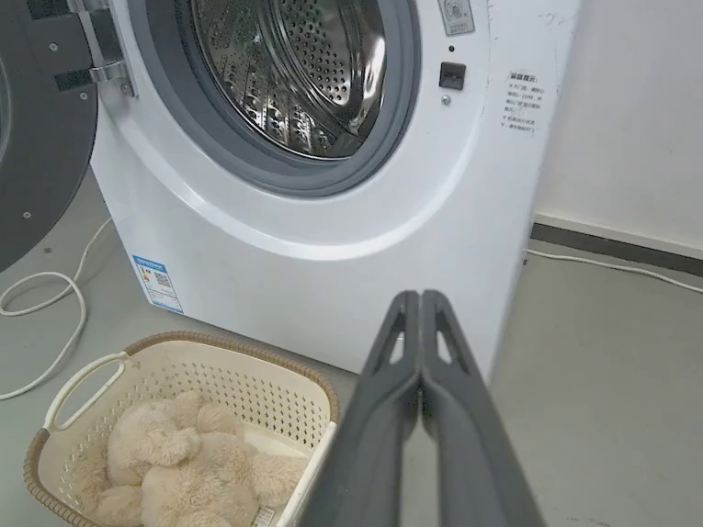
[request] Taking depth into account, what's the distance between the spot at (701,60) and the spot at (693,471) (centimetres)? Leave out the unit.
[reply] 66.3
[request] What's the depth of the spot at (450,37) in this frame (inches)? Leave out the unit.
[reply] 15.2
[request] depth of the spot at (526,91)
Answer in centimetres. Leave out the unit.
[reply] 36.2
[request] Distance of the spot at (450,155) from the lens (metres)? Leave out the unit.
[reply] 0.444
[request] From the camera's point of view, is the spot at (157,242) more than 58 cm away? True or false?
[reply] true
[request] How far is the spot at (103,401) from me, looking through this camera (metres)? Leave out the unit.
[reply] 0.577
